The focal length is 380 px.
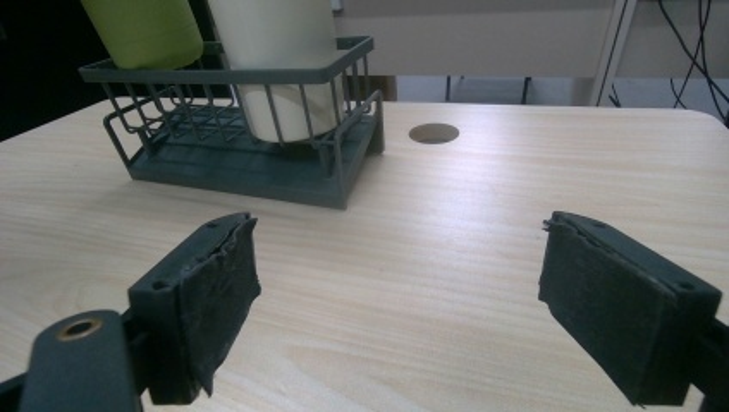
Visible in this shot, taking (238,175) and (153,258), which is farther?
(238,175)

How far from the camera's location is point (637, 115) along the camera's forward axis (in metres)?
0.372

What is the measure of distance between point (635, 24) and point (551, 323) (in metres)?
1.490

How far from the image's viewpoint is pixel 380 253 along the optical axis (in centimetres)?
24.0

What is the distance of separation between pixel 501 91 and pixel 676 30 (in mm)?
1041

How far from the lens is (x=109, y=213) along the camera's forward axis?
312mm

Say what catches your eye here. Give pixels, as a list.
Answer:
- rack (250,129)

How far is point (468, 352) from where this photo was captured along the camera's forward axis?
0.178 m

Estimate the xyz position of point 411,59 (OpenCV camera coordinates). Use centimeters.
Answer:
(20.0, -61.3, 155.8)

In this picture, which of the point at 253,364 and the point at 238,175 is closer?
the point at 253,364

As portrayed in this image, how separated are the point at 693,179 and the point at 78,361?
36.2 centimetres

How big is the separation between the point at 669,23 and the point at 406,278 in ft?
4.997

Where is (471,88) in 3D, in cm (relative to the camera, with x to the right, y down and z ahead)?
(67.5, -73.4, 232.8)

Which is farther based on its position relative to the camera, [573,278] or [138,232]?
[138,232]

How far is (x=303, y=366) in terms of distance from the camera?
18.0cm

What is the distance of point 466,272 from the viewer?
0.220 metres

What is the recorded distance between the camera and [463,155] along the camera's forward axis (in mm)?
336

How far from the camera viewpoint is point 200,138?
348 millimetres
